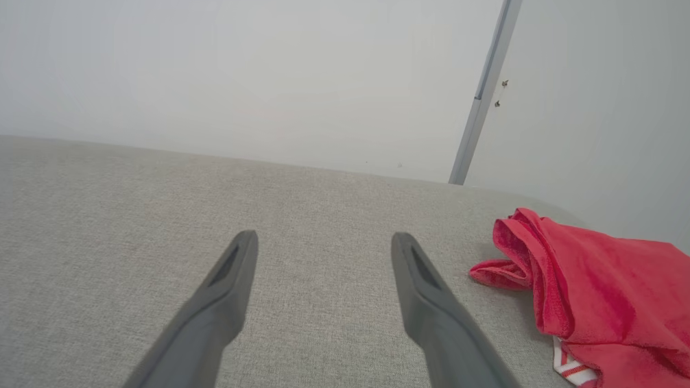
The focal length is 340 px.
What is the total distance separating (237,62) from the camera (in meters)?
0.56

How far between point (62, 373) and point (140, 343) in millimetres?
43

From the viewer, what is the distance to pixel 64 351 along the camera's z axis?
0.638 ft

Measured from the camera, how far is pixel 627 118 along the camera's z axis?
71.5 centimetres

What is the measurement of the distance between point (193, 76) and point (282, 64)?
0.16 metres

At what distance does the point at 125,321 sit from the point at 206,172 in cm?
21.8

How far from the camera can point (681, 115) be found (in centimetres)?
71.6

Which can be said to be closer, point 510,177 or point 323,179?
point 323,179

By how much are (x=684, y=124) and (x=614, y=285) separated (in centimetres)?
71.4

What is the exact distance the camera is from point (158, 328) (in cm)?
21.5

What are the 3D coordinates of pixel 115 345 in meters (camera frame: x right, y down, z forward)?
(-0.143, 0.095, 0.202)

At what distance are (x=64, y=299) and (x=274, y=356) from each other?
6.02 inches

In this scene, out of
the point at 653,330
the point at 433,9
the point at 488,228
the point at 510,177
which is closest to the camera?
the point at 653,330

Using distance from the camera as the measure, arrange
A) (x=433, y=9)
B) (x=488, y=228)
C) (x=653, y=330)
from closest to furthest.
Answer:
(x=653, y=330) < (x=488, y=228) < (x=433, y=9)

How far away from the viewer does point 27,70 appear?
54.0 centimetres

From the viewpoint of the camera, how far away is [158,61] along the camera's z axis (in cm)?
54.9

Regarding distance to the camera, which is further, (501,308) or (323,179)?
(323,179)

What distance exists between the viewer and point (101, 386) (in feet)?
0.60

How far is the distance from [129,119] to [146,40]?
150 mm

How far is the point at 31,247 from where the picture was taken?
0.26 m

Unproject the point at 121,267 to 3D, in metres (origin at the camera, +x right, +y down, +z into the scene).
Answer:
(-0.172, 0.057, 0.250)

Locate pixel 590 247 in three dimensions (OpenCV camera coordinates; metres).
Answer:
(0.204, 0.044, 0.297)

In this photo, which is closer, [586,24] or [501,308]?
[501,308]
